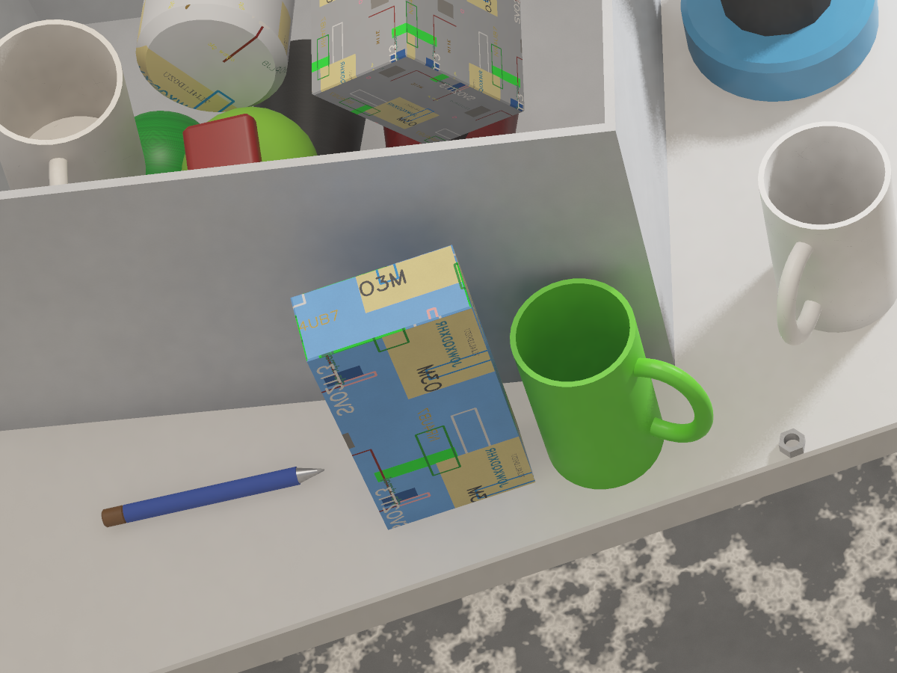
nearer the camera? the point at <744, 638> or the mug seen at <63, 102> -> The mug seen at <63, 102>.
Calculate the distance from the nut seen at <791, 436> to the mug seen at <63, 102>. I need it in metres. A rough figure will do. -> About 0.5 metres.
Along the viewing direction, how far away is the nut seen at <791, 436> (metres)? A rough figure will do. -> About 1.4 metres.
